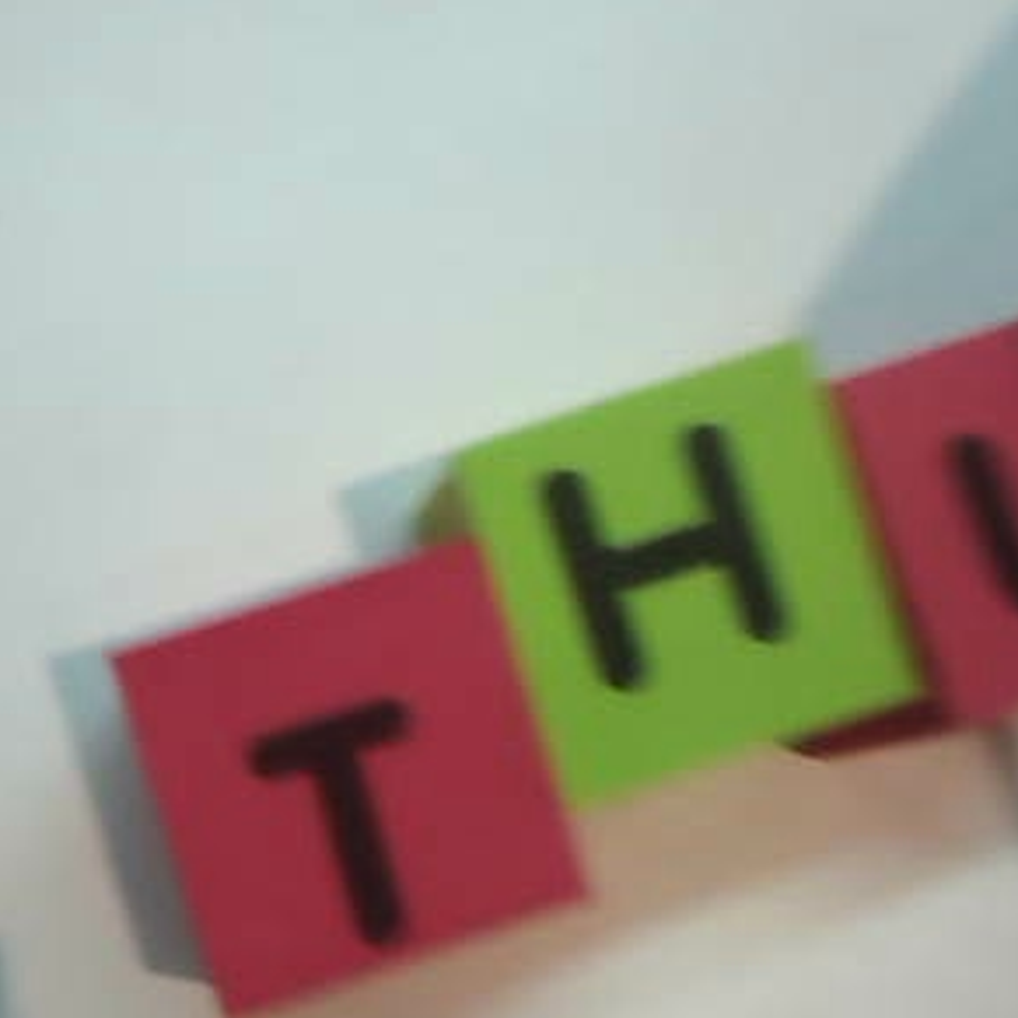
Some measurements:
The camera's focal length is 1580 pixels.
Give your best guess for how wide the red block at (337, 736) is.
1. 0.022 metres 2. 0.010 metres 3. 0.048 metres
3. 0.048 metres
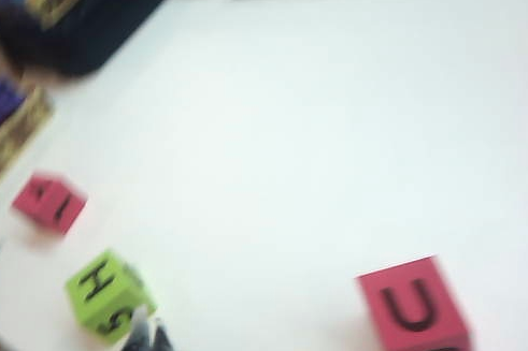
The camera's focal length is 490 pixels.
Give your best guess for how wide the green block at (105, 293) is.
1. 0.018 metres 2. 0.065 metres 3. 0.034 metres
2. 0.065 metres
